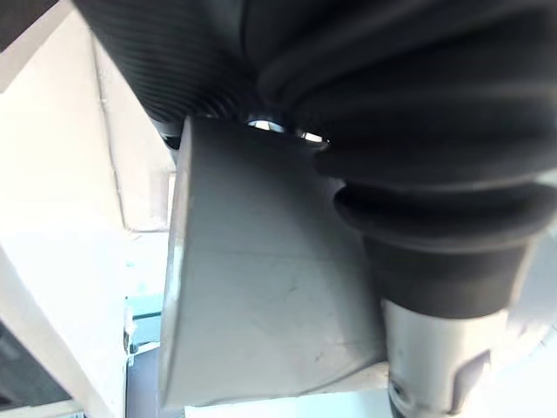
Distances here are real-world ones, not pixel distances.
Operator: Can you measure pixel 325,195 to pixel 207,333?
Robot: 4.7 cm
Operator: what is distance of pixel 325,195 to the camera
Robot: 7.7 cm
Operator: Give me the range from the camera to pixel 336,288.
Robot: 7.4 cm
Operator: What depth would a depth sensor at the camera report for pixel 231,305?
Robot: 6.4 cm
